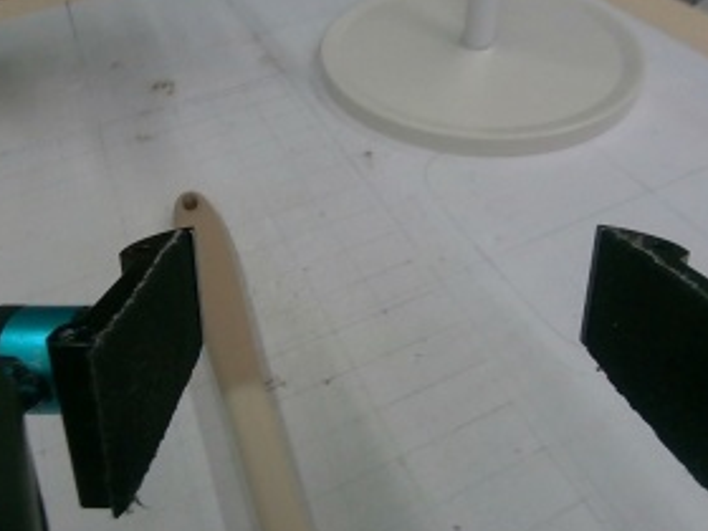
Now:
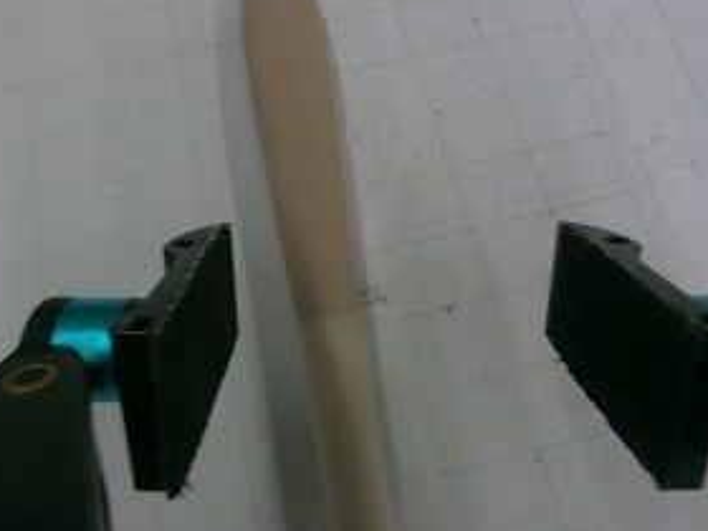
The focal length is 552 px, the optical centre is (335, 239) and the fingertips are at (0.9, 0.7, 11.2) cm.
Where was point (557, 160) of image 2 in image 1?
[383, 281]
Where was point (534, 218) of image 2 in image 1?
[375, 317]
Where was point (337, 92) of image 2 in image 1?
[239, 267]
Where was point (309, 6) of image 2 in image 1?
[216, 221]
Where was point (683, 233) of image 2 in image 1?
[468, 308]
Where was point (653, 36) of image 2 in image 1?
[430, 205]
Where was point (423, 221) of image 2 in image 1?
[303, 331]
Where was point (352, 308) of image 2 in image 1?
[257, 385]
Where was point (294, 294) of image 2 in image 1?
[220, 388]
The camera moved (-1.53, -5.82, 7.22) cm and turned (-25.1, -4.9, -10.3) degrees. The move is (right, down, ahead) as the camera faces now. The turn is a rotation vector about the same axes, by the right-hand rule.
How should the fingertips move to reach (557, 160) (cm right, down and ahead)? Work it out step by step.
In image 1: (383, 281)
Lens distortion: small
Without the rotation = (383, 281) rotated by (25.1, 4.9, 10.3) degrees = (450, 44)
Shift in y = 44 - 160 = -116 px
Pixels from centre = 44 - 239 = -195 px
Depth = (focal length * move down - pixels from centre * move ahead) / shift = (552 * (-5.82) - (-195) * 7.22) / (-116) = (-3212.64 - (-1407.9)) / (-116) = -1804.74 / (-116) = 15.6 cm
Right of the camera = (x - centre x) * depth / focal length = (557 - 335) * 15.6 / 552 = 6.3 cm
Down from the camera = (y - centre y) * depth / focal length = (160 - 239) * 15.6 / 552 = -2.2 cm
From the fingertips = (right, down, depth) - fingertips = (6.3, -2.2, 15.6) - (0.9, 0.7, 11.2) = (5.4, -2.9, 4.4) cm
Between the fingers? no
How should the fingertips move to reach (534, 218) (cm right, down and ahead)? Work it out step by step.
In image 1: (375, 317)
Lens distortion: small
Without the rotation = (375, 317) rotated by (25.1, 4.9, 10.3) degrees = (433, 81)
Shift in y = 81 - 218 = -137 px
Pixels from centre = 81 - 239 = -158 px
Depth = (focal length * move down - pixels from centre * move ahead) / shift = (552 * (-5.82) - (-158) * 7.22) / (-137) = (-3212.64 - (-1140.76)) / (-137) = -2071.88 / (-137) = 15.1 cm
Right of the camera = (x - centre x) * depth / focal length = (534 - 335) * 15.1 / 552 = 5.4 cm
Down from the camera = (y - centre y) * depth / focal length = (218 - 239) * 15.1 / 552 = -0.6 cm
From the fingertips = (right, down, depth) - fingertips = (5.4, -0.6, 15.1) - (0.9, 0.7, 11.2) = (4.5, -1.3, 3.9) cm
Between the fingers? no
